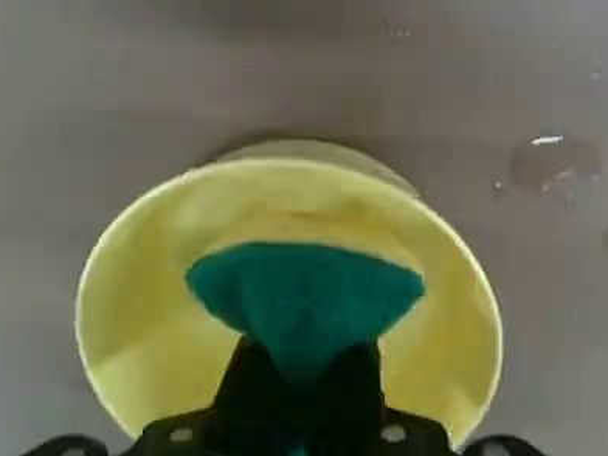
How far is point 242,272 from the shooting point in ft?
0.456

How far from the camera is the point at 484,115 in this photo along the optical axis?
0.179 metres

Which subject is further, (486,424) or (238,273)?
(486,424)

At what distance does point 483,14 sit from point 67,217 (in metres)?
0.152

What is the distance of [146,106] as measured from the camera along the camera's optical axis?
190 millimetres

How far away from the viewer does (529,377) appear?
0.224 m

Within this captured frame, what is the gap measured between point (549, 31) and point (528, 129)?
0.030 meters

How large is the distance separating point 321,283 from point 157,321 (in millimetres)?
87

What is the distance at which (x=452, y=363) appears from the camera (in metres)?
0.185

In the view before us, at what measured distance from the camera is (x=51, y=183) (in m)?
0.206

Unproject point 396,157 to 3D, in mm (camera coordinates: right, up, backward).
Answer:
(29, 23, -189)

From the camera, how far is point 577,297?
0.206 meters

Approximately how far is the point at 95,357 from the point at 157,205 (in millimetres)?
52

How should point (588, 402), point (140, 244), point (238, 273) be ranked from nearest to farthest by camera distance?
1. point (238, 273)
2. point (140, 244)
3. point (588, 402)

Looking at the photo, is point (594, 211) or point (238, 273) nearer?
point (238, 273)

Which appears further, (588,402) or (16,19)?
(588,402)

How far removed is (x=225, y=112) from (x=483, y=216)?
0.090 metres

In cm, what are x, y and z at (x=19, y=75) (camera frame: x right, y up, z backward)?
(-8.8, 4.8, -18.9)

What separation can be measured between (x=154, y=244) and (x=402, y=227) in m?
0.076

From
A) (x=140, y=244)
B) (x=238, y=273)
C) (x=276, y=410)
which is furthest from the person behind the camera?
(x=140, y=244)

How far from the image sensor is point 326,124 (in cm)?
18.6

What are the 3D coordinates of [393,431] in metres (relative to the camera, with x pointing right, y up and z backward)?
(0.016, -0.036, -0.107)

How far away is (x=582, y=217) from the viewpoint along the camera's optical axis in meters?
0.192
